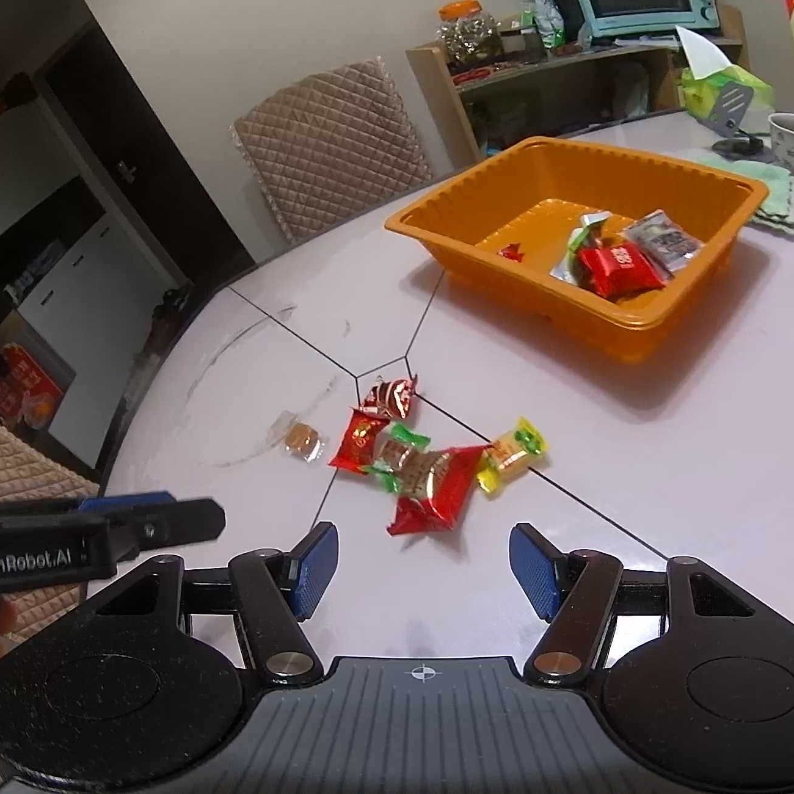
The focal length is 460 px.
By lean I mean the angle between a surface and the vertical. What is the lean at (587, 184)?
about 15°
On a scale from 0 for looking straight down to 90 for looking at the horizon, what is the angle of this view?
about 48°
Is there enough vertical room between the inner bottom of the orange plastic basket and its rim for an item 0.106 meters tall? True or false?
false
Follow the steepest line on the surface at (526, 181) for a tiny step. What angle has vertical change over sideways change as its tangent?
about 74°
